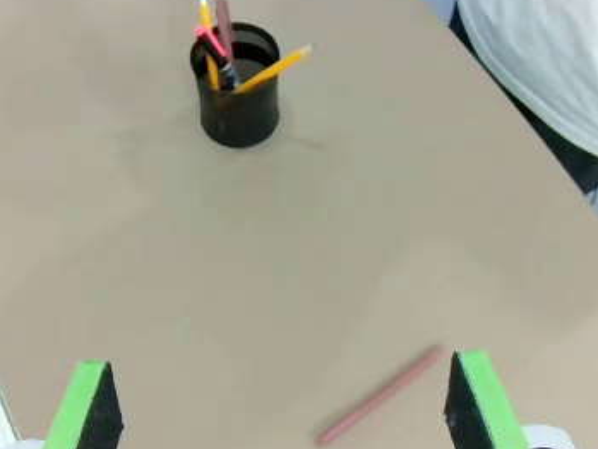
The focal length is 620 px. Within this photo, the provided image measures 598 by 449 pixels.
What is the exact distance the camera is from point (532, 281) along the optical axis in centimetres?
57.7

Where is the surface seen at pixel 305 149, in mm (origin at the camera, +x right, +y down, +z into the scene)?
(7, -75, 624)

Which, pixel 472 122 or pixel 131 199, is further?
pixel 472 122

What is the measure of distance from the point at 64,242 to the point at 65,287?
0.046 m

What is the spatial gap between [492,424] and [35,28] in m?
0.722

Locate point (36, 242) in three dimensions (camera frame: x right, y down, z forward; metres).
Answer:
(-0.257, 0.019, 0.576)

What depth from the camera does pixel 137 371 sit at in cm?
53.2

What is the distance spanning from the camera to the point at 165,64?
2.170 ft

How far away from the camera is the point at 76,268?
1.861 ft

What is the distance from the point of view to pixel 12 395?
516mm

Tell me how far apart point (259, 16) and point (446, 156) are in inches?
10.60

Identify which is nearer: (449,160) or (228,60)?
(228,60)

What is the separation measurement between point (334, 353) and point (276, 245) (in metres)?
0.115

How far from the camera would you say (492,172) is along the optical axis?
0.622 metres

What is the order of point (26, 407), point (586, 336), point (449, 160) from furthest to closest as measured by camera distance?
point (449, 160), point (586, 336), point (26, 407)

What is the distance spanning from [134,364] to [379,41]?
435 mm

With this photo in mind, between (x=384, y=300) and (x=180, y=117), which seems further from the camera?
(x=180, y=117)

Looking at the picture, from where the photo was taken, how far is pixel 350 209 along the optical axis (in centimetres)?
60.1

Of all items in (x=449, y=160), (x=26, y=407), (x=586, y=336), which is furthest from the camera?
(x=449, y=160)

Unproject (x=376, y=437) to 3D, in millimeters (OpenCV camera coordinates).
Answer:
(68, 185, 518)

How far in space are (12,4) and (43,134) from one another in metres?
0.214

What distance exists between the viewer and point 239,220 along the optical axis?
1.945 ft

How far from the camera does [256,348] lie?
0.545 meters
